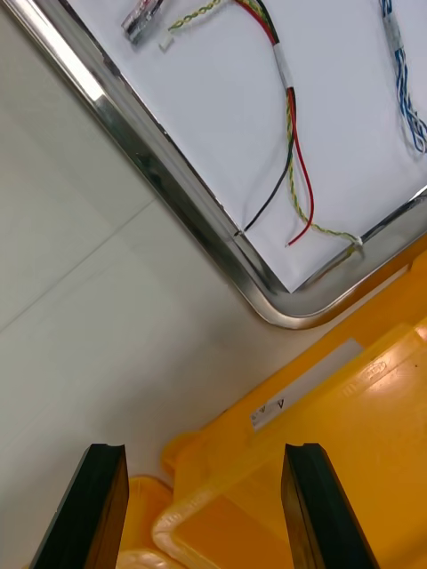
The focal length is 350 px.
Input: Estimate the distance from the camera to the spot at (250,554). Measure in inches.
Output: 11.3 inches
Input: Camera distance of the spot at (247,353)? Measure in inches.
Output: 10.6 inches
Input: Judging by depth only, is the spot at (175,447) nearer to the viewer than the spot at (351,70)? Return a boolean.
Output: false
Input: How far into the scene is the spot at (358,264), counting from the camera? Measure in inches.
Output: 9.6 inches
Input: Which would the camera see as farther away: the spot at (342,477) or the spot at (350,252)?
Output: the spot at (342,477)
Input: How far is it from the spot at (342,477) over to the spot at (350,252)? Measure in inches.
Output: 8.5 inches
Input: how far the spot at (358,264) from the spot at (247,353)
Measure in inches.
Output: 4.1 inches
